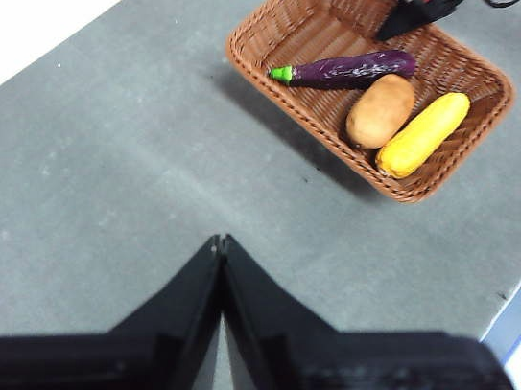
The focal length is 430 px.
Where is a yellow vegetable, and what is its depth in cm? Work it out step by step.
Pixel: (422, 132)
Endpoints: (411, 120), (437, 148)
Apparent size = √((437 − 411)² + (148 − 120)²) = 38 px
Physical size ≈ 4.5 cm
Depth = focal length × physical size / apparent size = 430 × 4.5 / 38 = 50.9 cm
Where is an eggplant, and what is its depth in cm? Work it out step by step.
Pixel: (348, 69)
Endpoints: (340, 57), (344, 89)
Apparent size = √((344 − 340)² + (89 − 57)²) = 32 px
Physical size ≈ 4.3 cm
Depth = focal length × physical size / apparent size = 430 × 4.3 / 32 = 57.8 cm
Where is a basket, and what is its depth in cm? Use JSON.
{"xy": [310, 15], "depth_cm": 66.5}
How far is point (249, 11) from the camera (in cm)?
78.1
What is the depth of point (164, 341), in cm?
6.0
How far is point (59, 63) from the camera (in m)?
0.782
